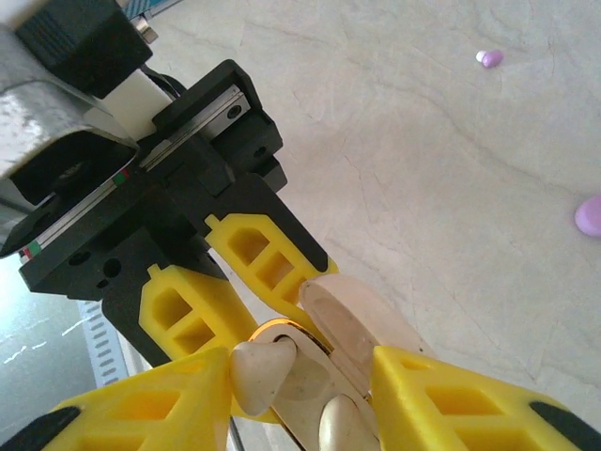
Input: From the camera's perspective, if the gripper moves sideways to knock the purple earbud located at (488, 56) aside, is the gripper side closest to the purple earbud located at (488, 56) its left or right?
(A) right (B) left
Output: (A)
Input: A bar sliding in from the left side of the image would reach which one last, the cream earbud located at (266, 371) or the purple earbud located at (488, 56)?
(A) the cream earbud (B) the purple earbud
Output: (B)
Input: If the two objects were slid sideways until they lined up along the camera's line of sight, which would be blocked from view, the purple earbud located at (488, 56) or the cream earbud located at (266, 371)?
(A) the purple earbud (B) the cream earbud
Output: (A)
